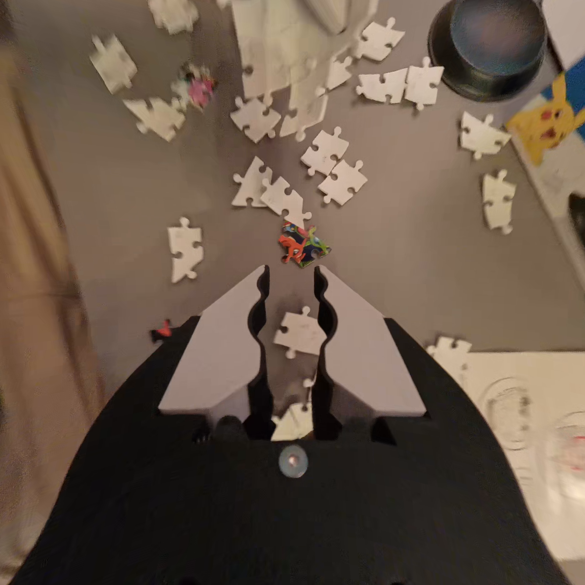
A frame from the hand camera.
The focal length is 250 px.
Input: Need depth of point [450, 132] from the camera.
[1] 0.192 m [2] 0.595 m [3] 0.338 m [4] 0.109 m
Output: 1
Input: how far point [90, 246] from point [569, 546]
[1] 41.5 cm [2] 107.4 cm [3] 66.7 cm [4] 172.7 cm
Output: 1
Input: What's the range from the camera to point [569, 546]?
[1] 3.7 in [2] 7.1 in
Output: 2
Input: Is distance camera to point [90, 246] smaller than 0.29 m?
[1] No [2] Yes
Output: 2
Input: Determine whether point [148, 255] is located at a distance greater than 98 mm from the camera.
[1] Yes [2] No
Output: 1
